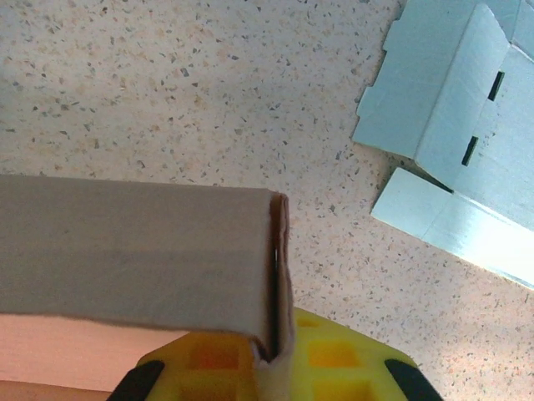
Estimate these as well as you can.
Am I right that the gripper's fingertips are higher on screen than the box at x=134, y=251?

No

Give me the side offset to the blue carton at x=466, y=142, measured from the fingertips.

Right 12 cm

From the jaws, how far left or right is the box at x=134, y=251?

Left 3 cm

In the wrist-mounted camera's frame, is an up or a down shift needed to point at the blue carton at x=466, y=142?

Up

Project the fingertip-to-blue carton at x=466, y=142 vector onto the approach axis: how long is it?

13 cm

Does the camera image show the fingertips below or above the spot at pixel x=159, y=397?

Above

